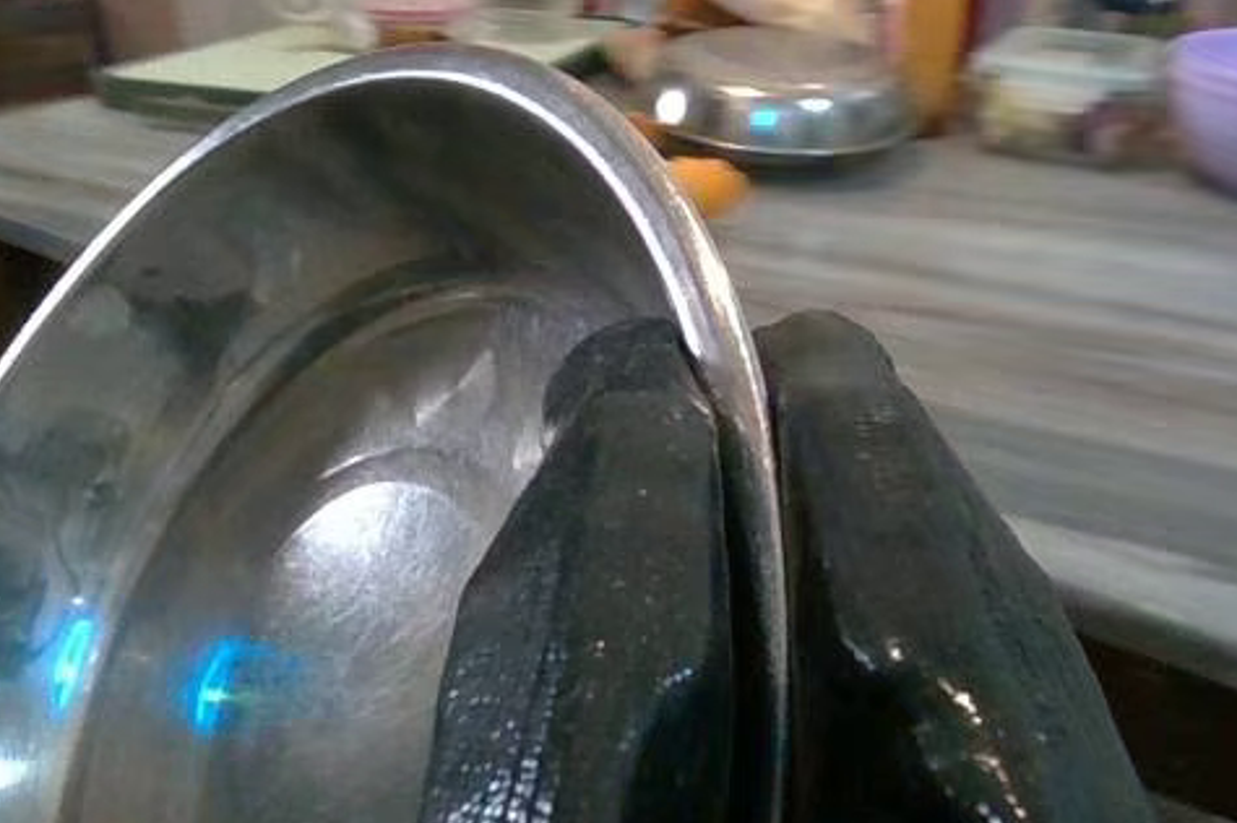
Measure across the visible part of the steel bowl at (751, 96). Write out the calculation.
Physical size ≈ 14.8 cm
Opposite edges: (649, 96), (904, 96)
Size in pixels = 904 - 649 = 255 px
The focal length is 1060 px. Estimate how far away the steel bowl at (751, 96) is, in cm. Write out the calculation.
Distance from the camera = focal length · physical size / size in pixels = 1060 · 14.8 / 255 = 61.5 cm
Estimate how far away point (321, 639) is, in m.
0.159
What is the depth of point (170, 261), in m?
0.169
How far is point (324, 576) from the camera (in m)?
0.163
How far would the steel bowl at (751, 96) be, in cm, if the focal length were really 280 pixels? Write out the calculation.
Distance from the camera = focal length · physical size / size in pixels = 280 · 14.8 / 255 = 16.3 cm
